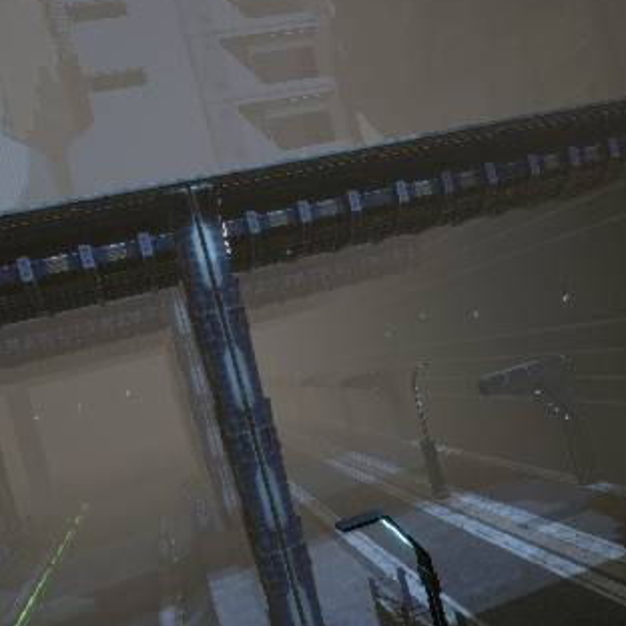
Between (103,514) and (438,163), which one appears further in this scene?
(103,514)

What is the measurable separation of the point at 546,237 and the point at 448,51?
99.3ft

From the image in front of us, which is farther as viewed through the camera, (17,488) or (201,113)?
(17,488)

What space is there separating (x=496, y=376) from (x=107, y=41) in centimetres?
4776

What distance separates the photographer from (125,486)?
183 feet

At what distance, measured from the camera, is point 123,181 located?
54.9 m

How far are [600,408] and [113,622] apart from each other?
2039cm

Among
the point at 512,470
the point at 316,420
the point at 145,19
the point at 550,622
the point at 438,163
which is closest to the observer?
the point at 550,622

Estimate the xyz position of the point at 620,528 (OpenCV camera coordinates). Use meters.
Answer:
(9.23, 6.51, 18.72)

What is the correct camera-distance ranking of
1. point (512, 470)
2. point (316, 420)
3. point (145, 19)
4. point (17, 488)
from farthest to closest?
1. point (17, 488)
2. point (316, 420)
3. point (145, 19)
4. point (512, 470)

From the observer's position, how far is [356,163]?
1770 cm

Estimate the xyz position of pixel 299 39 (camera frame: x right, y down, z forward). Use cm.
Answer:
(-115, -2482, 6068)

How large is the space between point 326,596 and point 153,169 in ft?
145

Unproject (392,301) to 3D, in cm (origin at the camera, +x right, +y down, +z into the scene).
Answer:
(481, -53, 3880)

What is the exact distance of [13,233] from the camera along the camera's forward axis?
14.4m

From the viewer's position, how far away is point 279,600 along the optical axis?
1513cm

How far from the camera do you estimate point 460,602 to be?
16.6 metres

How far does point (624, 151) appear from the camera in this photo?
1877 centimetres

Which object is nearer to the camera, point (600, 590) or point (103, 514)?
point (600, 590)

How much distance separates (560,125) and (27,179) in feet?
150

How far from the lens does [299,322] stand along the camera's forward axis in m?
62.4

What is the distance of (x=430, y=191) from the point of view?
1718cm

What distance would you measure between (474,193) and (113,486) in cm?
4757
